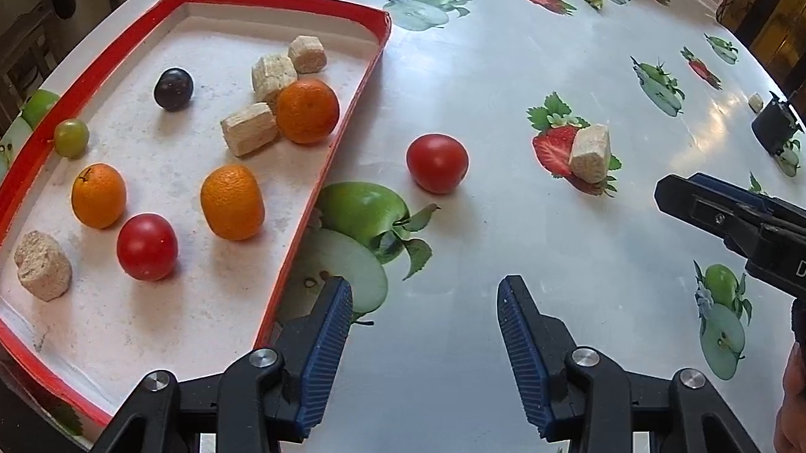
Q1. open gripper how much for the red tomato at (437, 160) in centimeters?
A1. 3.3 cm.

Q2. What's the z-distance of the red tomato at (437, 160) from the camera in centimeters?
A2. 19.5 cm.

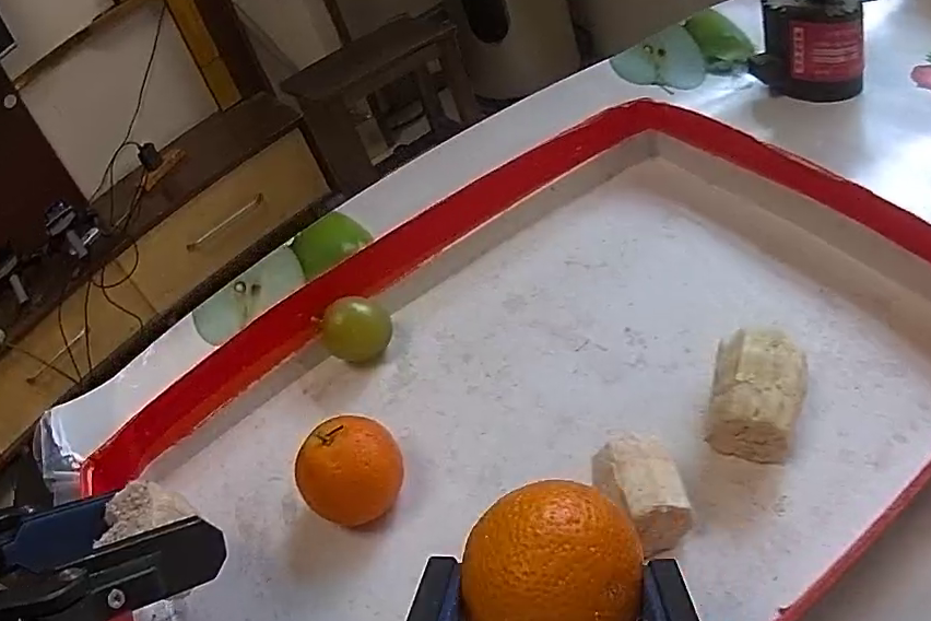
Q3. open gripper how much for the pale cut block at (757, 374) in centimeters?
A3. 2.7 cm.

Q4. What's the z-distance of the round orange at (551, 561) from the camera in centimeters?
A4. 10.8 cm.

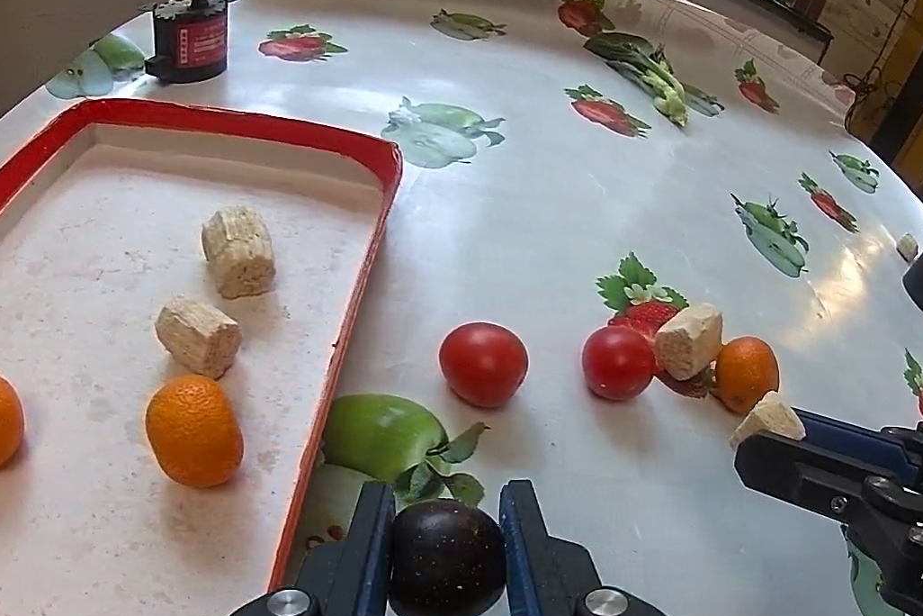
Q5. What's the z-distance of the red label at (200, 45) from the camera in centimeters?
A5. 32.6 cm.

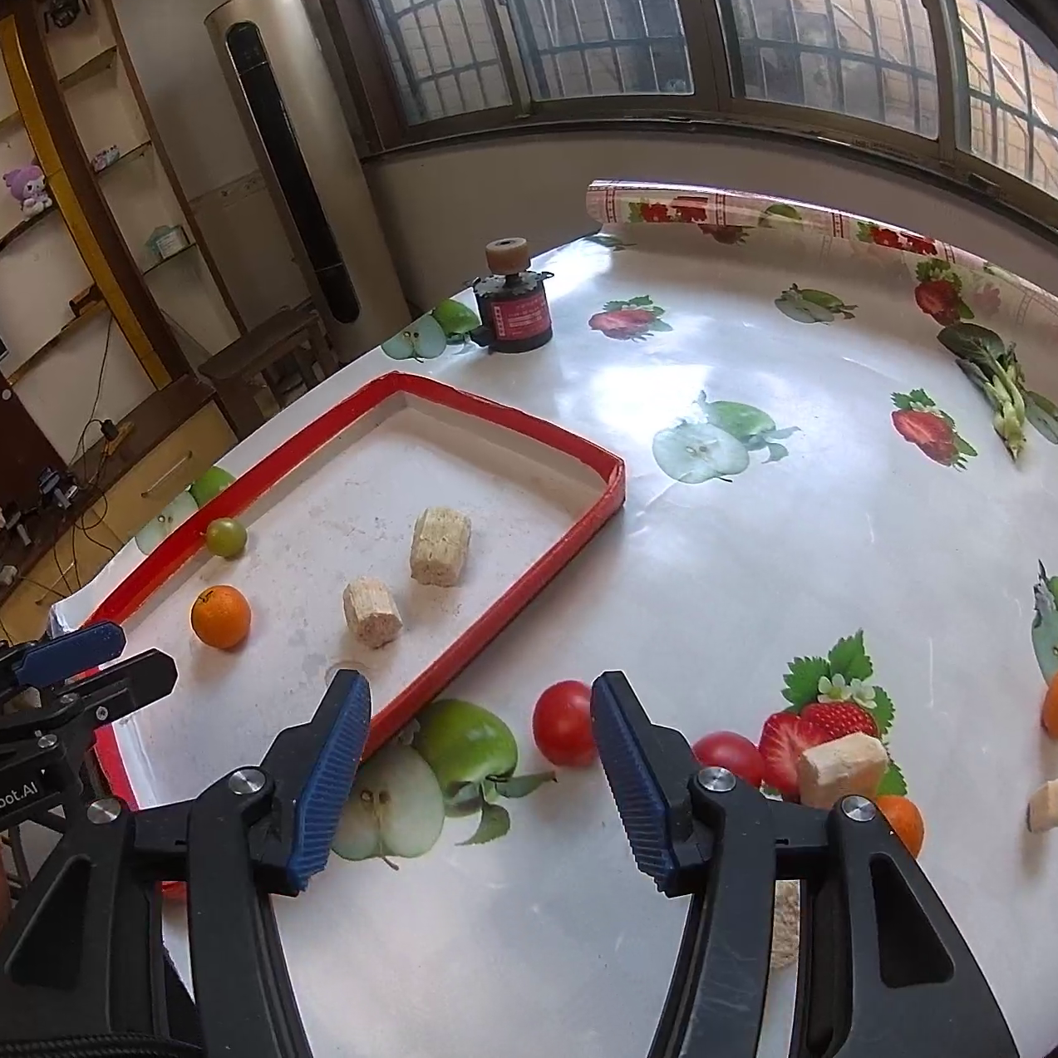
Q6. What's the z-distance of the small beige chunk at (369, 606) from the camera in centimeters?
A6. 23.0 cm.

